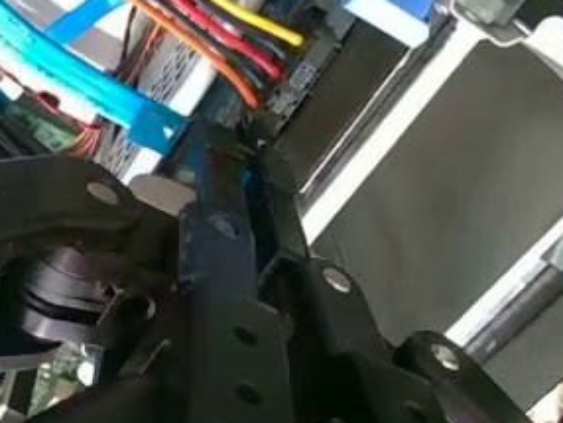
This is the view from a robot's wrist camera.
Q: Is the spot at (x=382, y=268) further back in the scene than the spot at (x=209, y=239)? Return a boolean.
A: True
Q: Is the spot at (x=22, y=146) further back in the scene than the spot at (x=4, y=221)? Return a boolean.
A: True
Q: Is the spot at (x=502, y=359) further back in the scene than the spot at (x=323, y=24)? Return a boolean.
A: True
